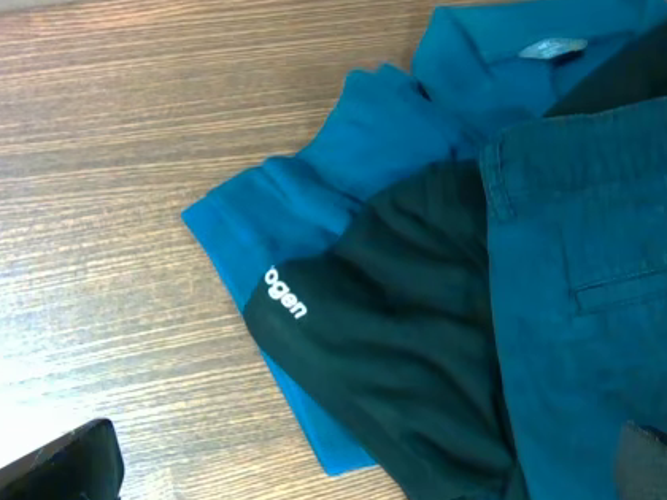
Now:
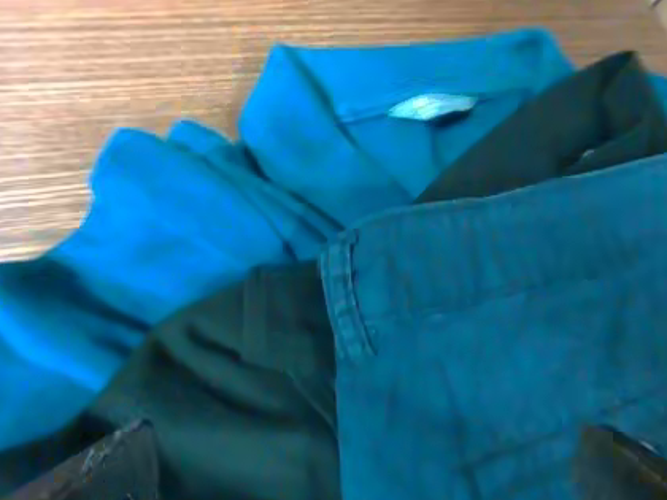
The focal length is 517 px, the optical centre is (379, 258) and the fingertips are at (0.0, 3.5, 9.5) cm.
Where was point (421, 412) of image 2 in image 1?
[544, 255]
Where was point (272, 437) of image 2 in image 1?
[442, 270]
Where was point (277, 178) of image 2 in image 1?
[440, 103]
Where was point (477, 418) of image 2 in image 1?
[581, 261]
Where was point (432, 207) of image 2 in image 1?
[555, 120]
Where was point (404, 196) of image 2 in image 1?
[531, 116]
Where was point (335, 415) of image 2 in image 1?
[486, 254]
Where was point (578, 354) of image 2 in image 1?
[658, 226]
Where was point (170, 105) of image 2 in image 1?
[363, 54]
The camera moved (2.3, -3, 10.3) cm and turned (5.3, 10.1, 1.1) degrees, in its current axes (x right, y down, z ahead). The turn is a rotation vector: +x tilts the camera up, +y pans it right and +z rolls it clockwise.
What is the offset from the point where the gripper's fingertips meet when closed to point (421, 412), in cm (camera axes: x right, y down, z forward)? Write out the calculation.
Match in image 1: (544, 255)
Lens distortion: small
With the camera's turn undone = (544, 255) rotated by (-5.3, -10.1, -1.1) degrees = (449, 300)
Disparity in y = 300 - 412 = -112 px
Pixels from centre = 300 - 258 = 42 px
Depth = (focal length * move down - pixels from centre * move ahead) / disparity = (517 * (-3) - 42 * 10.3) / (-112) = (-1551 - 432.6) / (-112) = -1983.6 / (-112) = 17.7 cm
Right of the camera = (x - centre x) * depth / focal length = (421 - 379) * 17.7 / 517 = 1.4 cm
Down from the camera = (y - centre y) * depth / focal length = (412 - 258) * 17.7 / 517 = 5.3 cm
From the fingertips = (right, down, depth) - fingertips = (1.4, 5.3, 17.7) - (0.0, 3.5, 9.5) = (1.4, 1.8, 8.2) cm
Between the fingers? no
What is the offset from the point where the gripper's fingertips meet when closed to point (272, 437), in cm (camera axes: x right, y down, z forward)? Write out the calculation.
Match in image 1: (442, 270)
Lens distortion: small
With the camera's turn undone = (442, 270) rotated by (-5.3, -10.1, -1.1) degrees = (351, 318)
Disparity in y = 318 - 437 = -119 px
Pixels from centre = 318 - 258 = 60 px
Depth = (focal length * move down - pixels from centre * move ahead) / disparity = (517 * (-3) - 60 * 10.3) / (-119) = (-1551 - 618) / (-119) = -2169 / (-119) = 18.2 cm
Right of the camera = (x - centre x) * depth / focal length = (272 - 379) * 18.2 / 517 = -3.8 cm
Down from the camera = (y - centre y) * depth / focal length = (437 - 258) * 18.2 / 517 = 6.3 cm
From the fingertips = (right, down, depth) - fingertips = (-3.8, 6.3, 18.2) - (0.0, 3.5, 9.5) = (-3.8, 2.8, 8.7) cm
Between the fingers? no
